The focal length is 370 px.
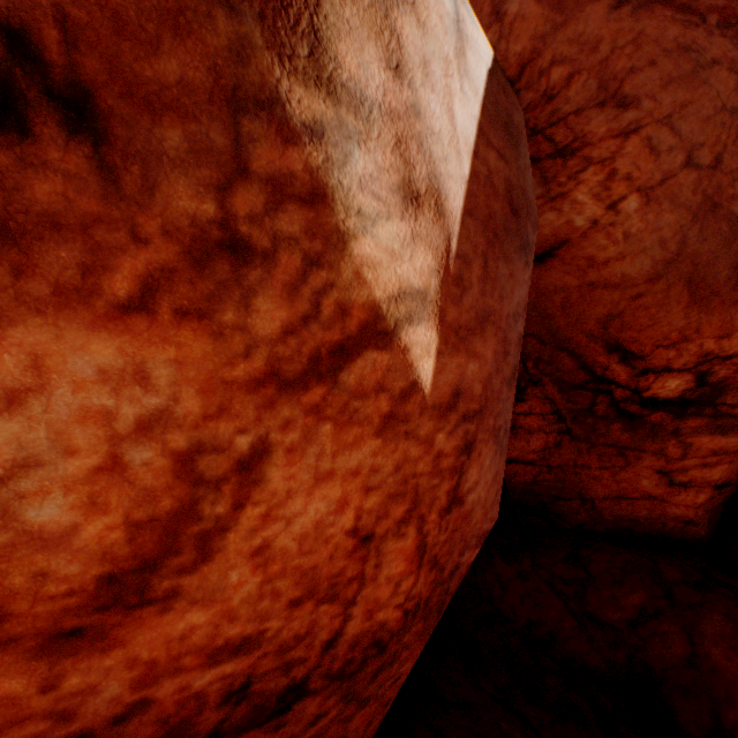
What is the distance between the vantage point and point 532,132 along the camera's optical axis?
5746mm

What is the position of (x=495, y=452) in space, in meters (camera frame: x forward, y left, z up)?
(3.87, -1.32, -0.88)

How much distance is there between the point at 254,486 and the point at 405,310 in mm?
1390

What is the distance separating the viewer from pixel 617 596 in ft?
19.6

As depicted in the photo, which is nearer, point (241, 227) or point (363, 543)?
point (241, 227)

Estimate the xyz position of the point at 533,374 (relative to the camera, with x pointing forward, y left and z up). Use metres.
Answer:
(6.96, -3.10, -0.10)

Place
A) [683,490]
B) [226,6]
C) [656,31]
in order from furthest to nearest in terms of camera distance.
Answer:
[683,490] → [656,31] → [226,6]

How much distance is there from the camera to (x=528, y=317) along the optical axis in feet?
22.0

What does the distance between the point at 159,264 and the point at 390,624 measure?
3.17 metres

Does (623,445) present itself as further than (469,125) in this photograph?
Yes

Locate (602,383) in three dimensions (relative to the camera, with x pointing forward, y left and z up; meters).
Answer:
(6.52, -4.12, -0.25)

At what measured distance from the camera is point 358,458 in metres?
2.45

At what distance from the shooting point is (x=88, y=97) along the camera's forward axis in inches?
50.8

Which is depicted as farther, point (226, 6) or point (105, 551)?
point (105, 551)

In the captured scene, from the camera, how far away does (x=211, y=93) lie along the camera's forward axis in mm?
1467

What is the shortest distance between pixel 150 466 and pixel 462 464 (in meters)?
2.36

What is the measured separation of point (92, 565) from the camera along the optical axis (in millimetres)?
1761

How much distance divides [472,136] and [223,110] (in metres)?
2.14

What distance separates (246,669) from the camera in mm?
2459

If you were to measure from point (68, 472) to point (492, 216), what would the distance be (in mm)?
3451

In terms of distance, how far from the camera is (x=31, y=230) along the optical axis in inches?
51.7

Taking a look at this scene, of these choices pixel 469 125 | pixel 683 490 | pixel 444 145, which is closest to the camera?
pixel 444 145

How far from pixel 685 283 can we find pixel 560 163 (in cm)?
258
